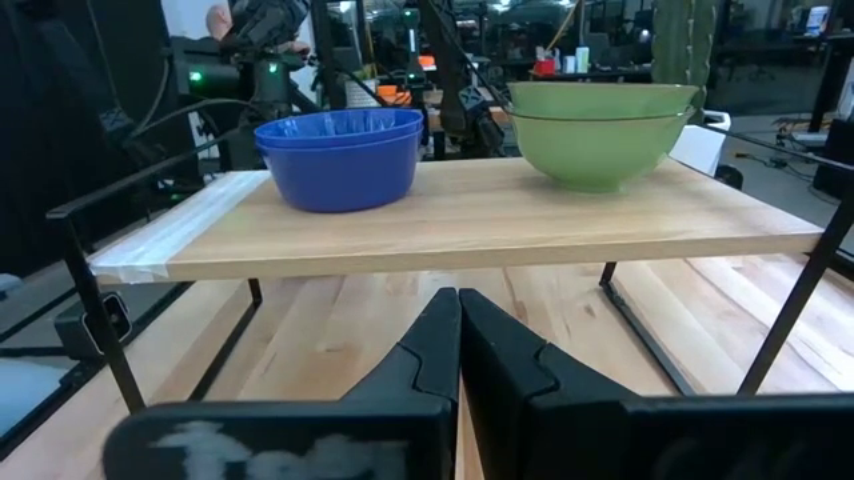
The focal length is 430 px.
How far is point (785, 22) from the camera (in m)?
3.346
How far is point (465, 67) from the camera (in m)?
0.652
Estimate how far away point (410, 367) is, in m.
0.066
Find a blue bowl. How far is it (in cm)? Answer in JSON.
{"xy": [342, 179], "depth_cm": 27.3}
